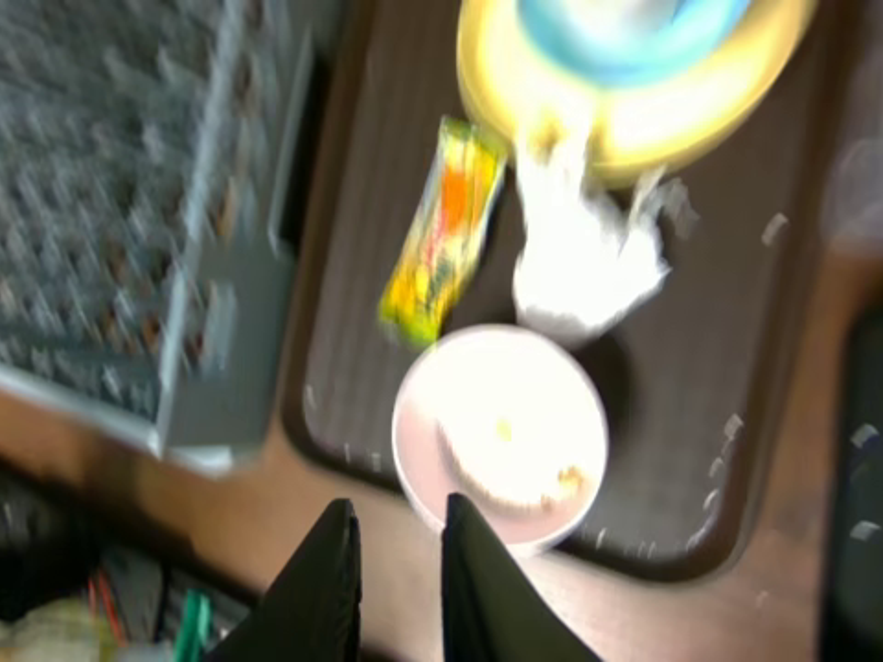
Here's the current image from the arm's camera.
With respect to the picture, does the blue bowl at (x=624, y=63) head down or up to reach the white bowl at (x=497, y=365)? down
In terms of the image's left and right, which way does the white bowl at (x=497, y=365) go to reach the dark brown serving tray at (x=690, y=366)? right
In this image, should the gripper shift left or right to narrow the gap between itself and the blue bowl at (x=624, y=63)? right
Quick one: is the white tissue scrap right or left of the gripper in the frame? right
